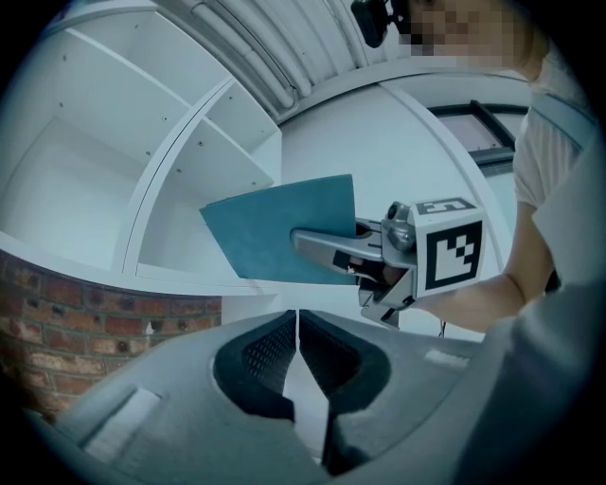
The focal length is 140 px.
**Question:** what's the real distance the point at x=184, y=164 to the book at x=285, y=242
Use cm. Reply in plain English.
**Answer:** It's about 37.9 centimetres.

